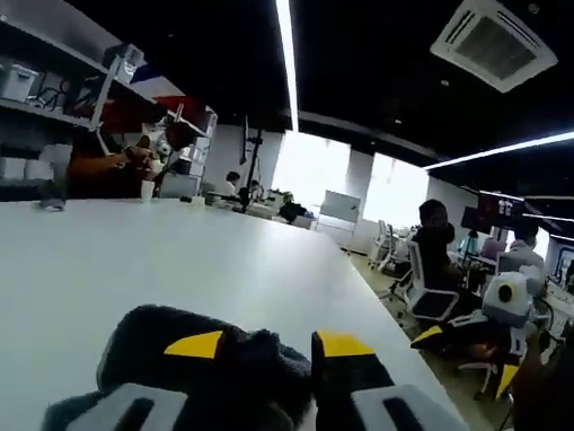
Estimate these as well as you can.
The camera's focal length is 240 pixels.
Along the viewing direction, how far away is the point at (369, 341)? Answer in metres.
0.320 m
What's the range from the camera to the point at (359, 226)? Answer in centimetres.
606.0 cm
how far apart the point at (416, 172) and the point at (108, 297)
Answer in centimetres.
715.3 cm
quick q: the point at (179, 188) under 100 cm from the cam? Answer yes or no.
no
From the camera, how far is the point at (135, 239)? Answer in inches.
20.7 in
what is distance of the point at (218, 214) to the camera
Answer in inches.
54.3 in
